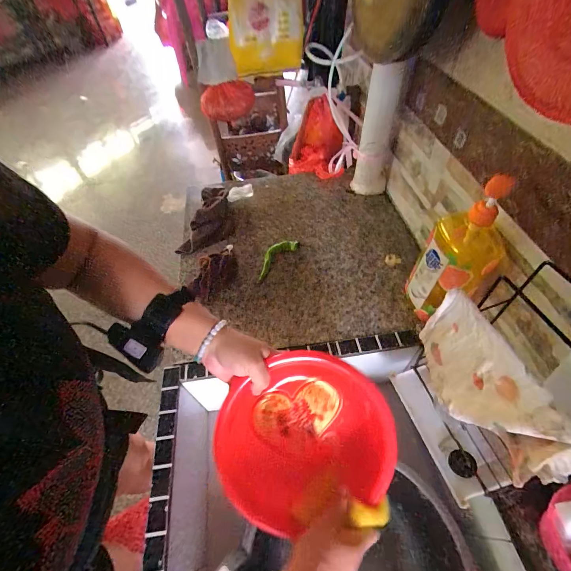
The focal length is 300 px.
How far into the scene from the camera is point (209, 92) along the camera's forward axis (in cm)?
97.5

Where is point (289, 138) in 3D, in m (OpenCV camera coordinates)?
(0.013, -0.545, 1.095)

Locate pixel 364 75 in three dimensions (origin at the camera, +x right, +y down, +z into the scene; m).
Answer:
(0.228, -0.609, 0.862)

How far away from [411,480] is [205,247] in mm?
652

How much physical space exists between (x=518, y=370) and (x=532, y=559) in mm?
308

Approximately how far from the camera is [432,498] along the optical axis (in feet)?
1.604

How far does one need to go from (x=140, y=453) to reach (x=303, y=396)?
1.723ft

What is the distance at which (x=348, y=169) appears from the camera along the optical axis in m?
0.926

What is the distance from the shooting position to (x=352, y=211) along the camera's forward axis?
0.829 metres

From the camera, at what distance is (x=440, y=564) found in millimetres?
437

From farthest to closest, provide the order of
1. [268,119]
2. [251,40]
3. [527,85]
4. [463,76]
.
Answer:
[268,119], [251,40], [463,76], [527,85]

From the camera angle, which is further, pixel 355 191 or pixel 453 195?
pixel 355 191

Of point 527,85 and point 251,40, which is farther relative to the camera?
point 251,40

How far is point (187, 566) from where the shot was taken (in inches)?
18.35

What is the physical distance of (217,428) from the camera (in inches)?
14.72

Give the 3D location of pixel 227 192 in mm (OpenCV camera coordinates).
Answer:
(-173, -275, 867)

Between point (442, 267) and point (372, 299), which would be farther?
point (372, 299)

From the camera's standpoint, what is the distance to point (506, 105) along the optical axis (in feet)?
1.452

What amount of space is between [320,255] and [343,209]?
18.8 centimetres

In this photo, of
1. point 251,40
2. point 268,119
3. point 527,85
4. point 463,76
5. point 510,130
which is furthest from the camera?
point 268,119

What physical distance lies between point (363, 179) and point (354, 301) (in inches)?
16.70

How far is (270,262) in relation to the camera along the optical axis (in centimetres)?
72.3

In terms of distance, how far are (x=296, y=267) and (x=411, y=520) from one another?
1.672 feet
